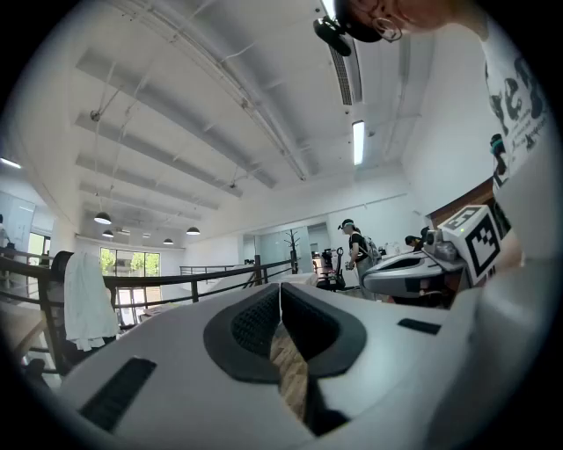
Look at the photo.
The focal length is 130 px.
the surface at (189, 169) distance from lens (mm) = 3190
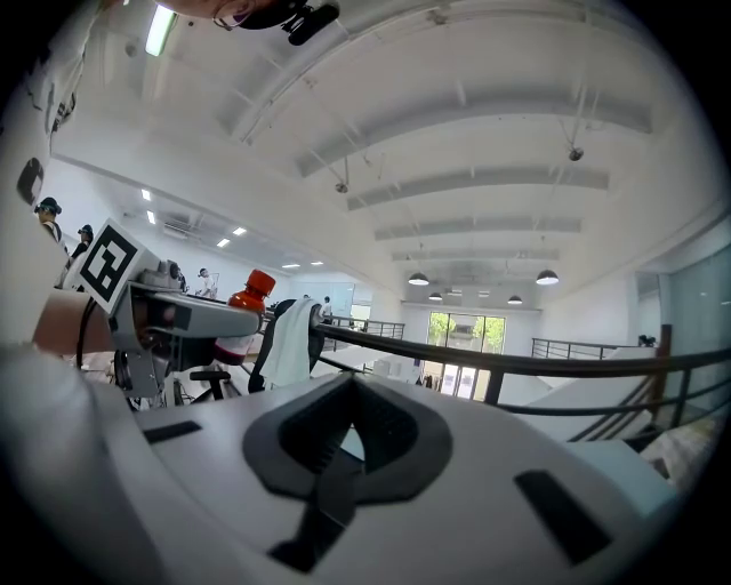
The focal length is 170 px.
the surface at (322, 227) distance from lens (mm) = 3593
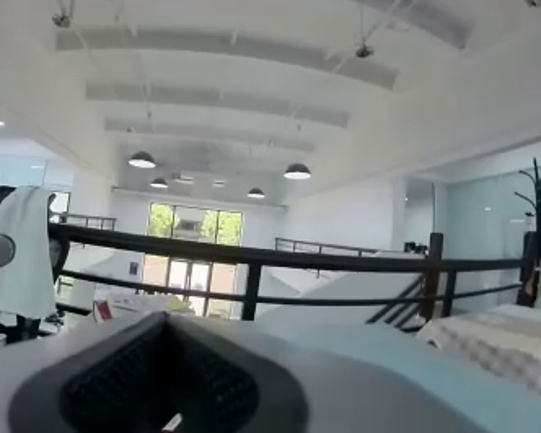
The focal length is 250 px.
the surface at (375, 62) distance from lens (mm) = 3558
